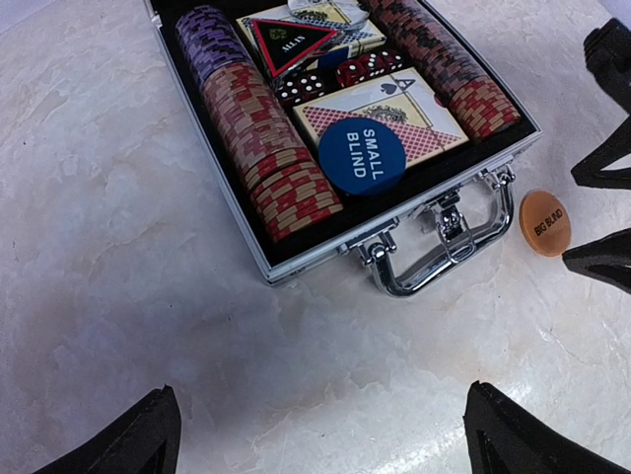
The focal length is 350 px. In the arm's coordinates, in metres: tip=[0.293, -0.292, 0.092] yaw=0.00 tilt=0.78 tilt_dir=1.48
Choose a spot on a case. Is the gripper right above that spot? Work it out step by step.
Case: at (362, 231)
Going straight down, the gripper lands at: (306, 383)
Gap right in the picture ≈ 0.026 m
Gap up in the picture ≈ 0.074 m
Picture right, in the arm's axes = (cos(yaw), sin(yaw)) = (cos(0.00), sin(0.00)) = (1.000, 0.000)
Picture up, in the arm's axes = (-sin(yaw), cos(yaw)) = (0.000, 1.000)
Move = gap right * picture right + gap up * picture up = 0.026 * (1.000, 0.000) + 0.074 * (0.000, 1.000) = (0.026, 0.074) m
Target = tip + move = (0.293, -0.292) + (0.026, 0.074) = (0.319, -0.218) m
Distance to move = sqrt(0.026^2 + 0.074^2) = 0.078 m
Lined up (within 0.02 m)? 0.078 >= 0.02, so no
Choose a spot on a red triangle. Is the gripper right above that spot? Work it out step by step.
Red triangle: at (286, 43)
Going straight down, the gripper lands at: (306, 383)
Gap right in the picture ≈ -0.014 m
Gap up in the picture ≈ 0.197 m
Picture right, in the arm's axes = (cos(yaw), sin(yaw)) = (cos(0.00), sin(0.00)) = (1.000, 0.000)
Picture up, in the arm's axes = (-sin(yaw), cos(yaw)) = (0.000, 1.000)
Move = gap right * picture right + gap up * picture up = -0.014 * (1.000, 0.000) + 0.197 * (0.000, 1.000) = (-0.014, 0.197) m
Target = tip + move = (0.293, -0.292) + (-0.014, 0.197) = (0.279, -0.095) m
Distance to move = sqrt((-0.014)^2 + 0.197^2) = 0.197 m
Lined up (within 0.02 m)? 0.197 >= 0.02, so no
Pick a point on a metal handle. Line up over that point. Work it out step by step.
Metal handle: at (463, 242)
Going straight down, the gripper lands at: (306, 383)
Gap right in the picture ≈ 0.089 m
Gap up in the picture ≈ 0.074 m
Picture right, in the arm's axes = (cos(yaw), sin(yaw)) = (cos(0.00), sin(0.00)) = (1.000, 0.000)
Picture up, in the arm's axes = (-sin(yaw), cos(yaw)) = (0.000, 1.000)
Move = gap right * picture right + gap up * picture up = 0.089 * (1.000, 0.000) + 0.074 * (0.000, 1.000) = (0.089, 0.074) m
Target = tip + move = (0.293, -0.292) + (0.089, 0.074) = (0.382, -0.218) m
Distance to move = sqrt(0.089^2 + 0.074^2) = 0.116 m
Lined up before the move (within 0.02 m)? 0.116 >= 0.02, so no
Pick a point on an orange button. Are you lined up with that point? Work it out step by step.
Orange button: at (546, 227)
Going straight down, the gripper lands at: (306, 383)
Gap right in the picture ≈ 0.168 m
Gap up in the picture ≈ 0.088 m
Picture right, in the arm's axes = (cos(yaw), sin(yaw)) = (cos(0.00), sin(0.00)) = (1.000, 0.000)
Picture up, in the arm's axes = (-sin(yaw), cos(yaw)) = (0.000, 1.000)
Move = gap right * picture right + gap up * picture up = 0.168 * (1.000, 0.000) + 0.088 * (0.000, 1.000) = (0.168, 0.088) m
Target = tip + move = (0.293, -0.292) + (0.168, 0.088) = (0.461, -0.204) m
Distance to move = sqrt(0.168^2 + 0.088^2) = 0.190 m
Lined up (within 0.02 m)? 0.190 >= 0.02, so no
